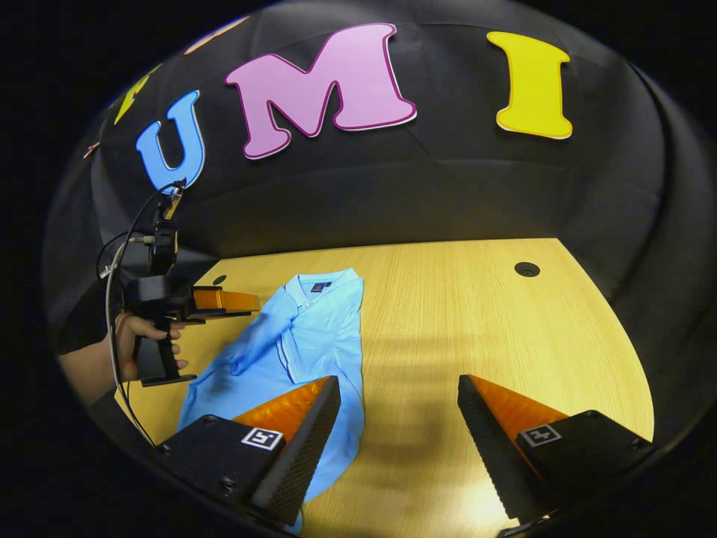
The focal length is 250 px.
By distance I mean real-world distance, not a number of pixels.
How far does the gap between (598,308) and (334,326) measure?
481 mm

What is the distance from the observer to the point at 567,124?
0.788 ft

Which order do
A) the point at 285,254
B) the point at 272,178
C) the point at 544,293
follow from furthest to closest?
the point at 285,254, the point at 272,178, the point at 544,293

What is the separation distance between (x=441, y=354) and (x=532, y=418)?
24.3 cm

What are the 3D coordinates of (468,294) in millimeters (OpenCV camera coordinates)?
(193, 52, 389)

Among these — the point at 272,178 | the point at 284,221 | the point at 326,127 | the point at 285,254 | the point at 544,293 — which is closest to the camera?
the point at 544,293

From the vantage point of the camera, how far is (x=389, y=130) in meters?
0.370

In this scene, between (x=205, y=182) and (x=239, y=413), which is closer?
(x=239, y=413)

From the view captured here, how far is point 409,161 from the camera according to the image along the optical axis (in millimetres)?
415

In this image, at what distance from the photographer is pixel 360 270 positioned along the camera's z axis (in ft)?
1.795

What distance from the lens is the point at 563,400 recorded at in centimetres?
16.7

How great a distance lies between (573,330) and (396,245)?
1.520ft

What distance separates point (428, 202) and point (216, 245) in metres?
0.707

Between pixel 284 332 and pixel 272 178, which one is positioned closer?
pixel 284 332

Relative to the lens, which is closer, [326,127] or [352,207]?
[326,127]

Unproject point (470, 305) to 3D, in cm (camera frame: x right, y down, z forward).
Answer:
(18.4, 7.0, 36.3)

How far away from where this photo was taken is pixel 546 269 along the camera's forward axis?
0.380 m

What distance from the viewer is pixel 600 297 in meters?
0.268

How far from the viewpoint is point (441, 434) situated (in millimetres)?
198

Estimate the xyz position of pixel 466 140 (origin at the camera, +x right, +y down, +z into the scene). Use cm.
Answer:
(18.7, -27.4, 35.1)

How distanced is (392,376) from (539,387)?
199 mm

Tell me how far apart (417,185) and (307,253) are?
0.384 meters

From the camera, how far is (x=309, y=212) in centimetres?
57.0
